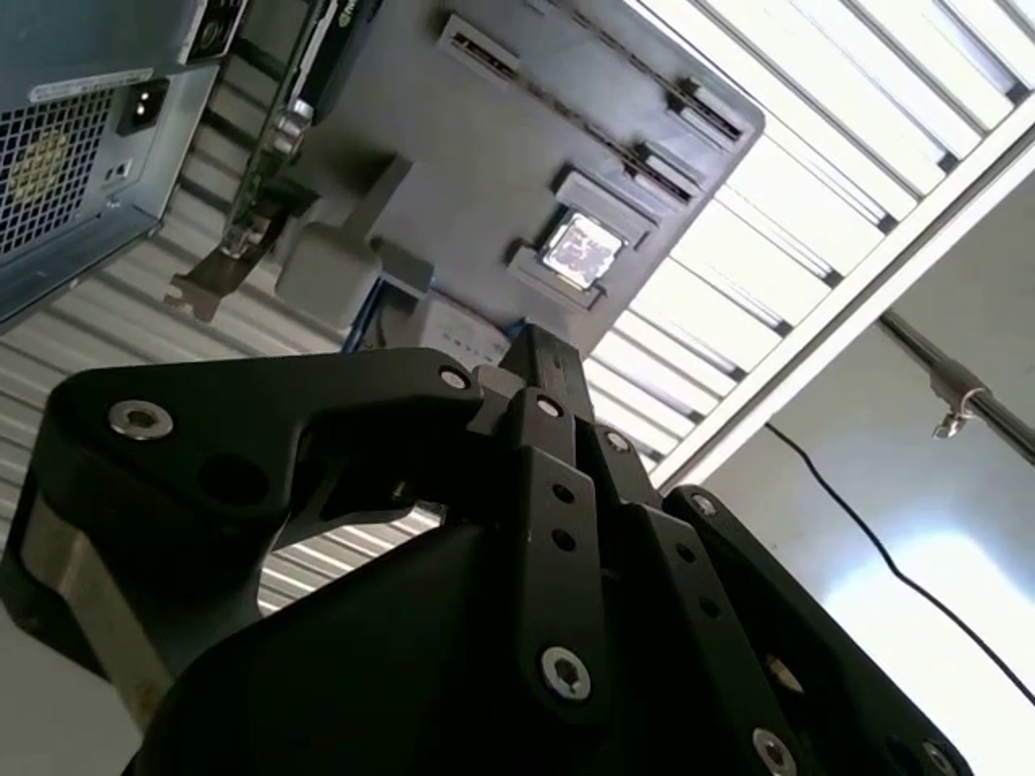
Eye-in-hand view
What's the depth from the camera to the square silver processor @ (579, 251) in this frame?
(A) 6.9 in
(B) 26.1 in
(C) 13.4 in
C

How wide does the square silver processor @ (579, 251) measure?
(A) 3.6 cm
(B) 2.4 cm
A

